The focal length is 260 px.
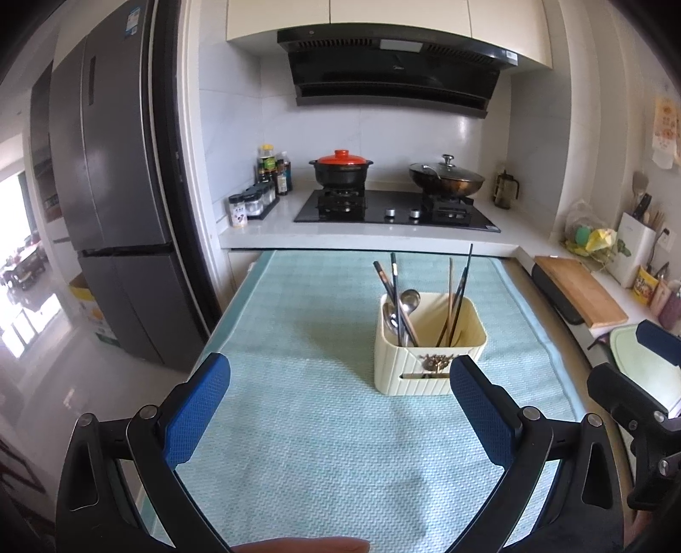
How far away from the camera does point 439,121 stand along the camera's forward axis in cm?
104.4

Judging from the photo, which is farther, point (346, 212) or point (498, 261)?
point (346, 212)

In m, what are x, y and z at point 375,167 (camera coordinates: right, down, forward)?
(0.182, -0.570, 1.215)

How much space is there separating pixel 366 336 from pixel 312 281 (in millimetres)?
236

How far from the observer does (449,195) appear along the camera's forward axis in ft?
2.974

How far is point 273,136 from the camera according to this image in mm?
1146

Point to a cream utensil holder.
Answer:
[428,366]

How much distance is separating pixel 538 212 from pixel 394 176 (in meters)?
0.727

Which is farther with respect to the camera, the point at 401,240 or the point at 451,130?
the point at 451,130

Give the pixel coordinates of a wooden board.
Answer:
[579,289]

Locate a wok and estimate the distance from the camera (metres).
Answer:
[447,177], 0.830 metres

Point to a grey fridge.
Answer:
(115, 192)

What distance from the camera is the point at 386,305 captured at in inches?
17.02

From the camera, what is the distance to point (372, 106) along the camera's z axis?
1043 millimetres

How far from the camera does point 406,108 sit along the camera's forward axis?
1029 mm

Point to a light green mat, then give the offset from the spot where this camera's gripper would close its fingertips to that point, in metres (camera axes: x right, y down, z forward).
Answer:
[324,447], offset (-0.021, 0.211, 0.205)

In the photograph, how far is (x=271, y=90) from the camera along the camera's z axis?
1012mm

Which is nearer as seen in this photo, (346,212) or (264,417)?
(264,417)

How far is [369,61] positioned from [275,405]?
3.885 ft

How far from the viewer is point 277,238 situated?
819 millimetres

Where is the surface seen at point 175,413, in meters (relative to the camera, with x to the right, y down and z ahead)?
(-0.053, 0.043, 0.066)

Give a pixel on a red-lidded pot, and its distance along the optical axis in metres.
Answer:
(341, 168), 0.905 metres

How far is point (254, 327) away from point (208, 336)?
0.620 metres
